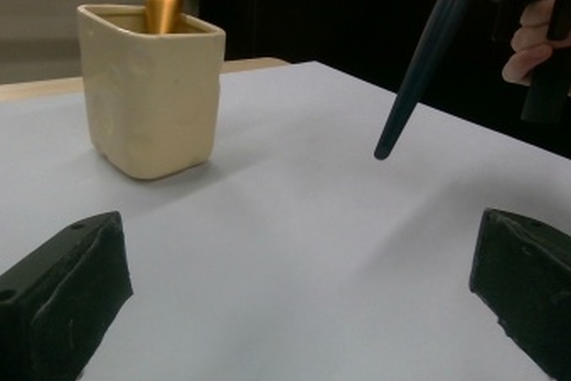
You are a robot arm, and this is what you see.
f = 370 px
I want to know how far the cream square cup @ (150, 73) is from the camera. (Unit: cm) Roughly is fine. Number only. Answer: 23
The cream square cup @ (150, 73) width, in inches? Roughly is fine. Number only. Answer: 4
